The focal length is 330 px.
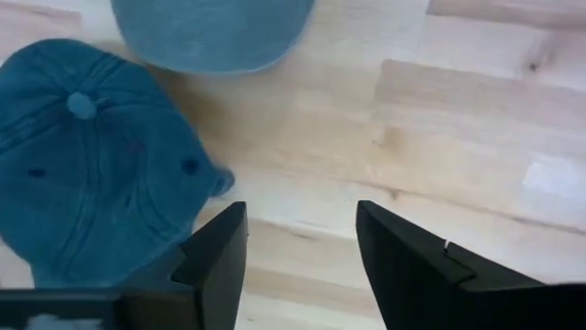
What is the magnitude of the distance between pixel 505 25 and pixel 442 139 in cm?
8.4

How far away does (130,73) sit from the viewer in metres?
0.20

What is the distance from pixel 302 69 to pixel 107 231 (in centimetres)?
17.5

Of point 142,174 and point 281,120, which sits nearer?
point 142,174

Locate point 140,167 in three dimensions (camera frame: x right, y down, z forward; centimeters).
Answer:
(-9.4, 0.1, 20.1)

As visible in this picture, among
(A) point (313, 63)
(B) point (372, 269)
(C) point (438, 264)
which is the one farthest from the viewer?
(A) point (313, 63)

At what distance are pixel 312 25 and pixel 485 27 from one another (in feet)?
0.38

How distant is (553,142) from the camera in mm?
242

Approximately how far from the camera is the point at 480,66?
0.754 feet

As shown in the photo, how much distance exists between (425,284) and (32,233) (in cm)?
26.5

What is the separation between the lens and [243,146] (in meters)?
0.25

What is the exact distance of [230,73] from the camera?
0.666 ft

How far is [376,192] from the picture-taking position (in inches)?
10.11

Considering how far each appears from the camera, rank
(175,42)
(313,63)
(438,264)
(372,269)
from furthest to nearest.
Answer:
(313,63) > (175,42) > (372,269) > (438,264)

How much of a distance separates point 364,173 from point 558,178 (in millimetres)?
142

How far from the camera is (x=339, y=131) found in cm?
24.5

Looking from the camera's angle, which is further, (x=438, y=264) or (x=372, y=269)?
(x=372, y=269)

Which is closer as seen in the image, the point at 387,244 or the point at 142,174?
the point at 387,244

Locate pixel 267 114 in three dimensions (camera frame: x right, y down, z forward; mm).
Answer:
(-19, -37, 245)

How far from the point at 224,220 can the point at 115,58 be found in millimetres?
174

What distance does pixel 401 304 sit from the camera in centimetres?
8.0

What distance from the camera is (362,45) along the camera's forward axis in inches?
8.94

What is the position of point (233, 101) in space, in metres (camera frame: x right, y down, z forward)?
(-0.044, -0.047, 0.244)
